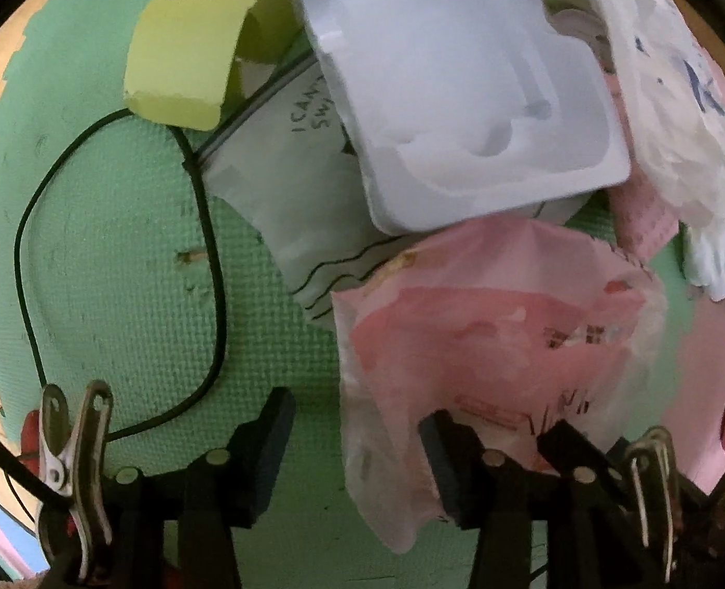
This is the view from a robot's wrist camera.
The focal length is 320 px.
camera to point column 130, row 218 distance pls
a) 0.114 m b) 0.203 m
a) 0.114 m
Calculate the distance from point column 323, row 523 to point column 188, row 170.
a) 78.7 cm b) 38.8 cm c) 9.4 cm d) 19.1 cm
d) 19.1 cm
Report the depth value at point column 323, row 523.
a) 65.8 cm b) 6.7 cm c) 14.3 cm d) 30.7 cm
c) 14.3 cm
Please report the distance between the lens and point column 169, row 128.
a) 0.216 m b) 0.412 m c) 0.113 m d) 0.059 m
c) 0.113 m
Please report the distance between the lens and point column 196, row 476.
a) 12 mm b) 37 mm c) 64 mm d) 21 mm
c) 64 mm
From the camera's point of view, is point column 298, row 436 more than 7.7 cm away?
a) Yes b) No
a) Yes
